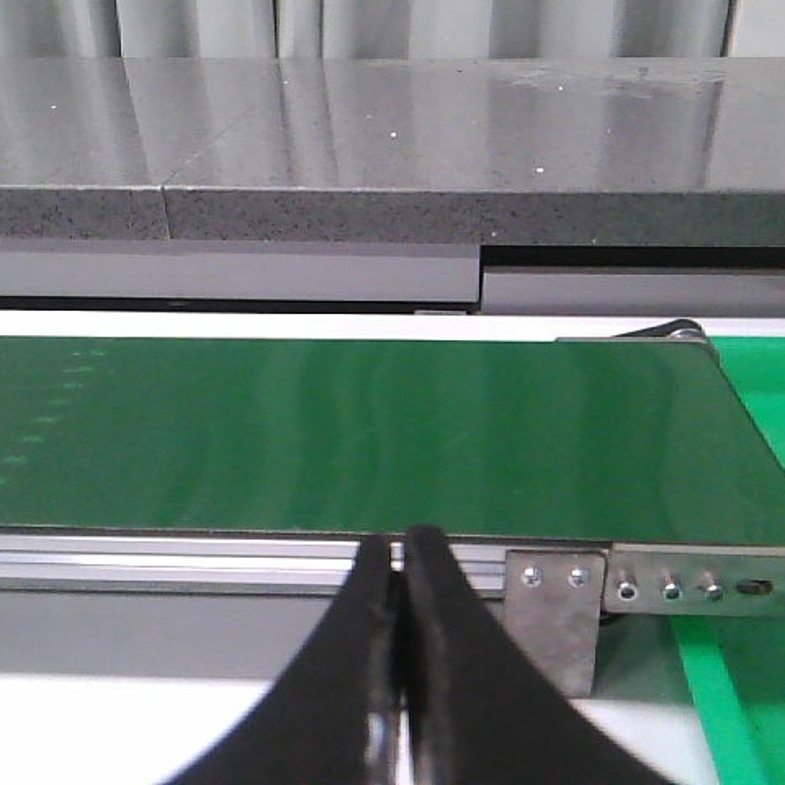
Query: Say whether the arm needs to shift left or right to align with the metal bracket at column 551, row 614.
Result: To center on the metal bracket at column 551, row 614, the arm must translate right.
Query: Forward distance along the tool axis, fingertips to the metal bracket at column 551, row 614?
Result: The forward offset of the metal bracket at column 551, row 614 from the gripper's fingertips along the gripper's axis is 138 millimeters.
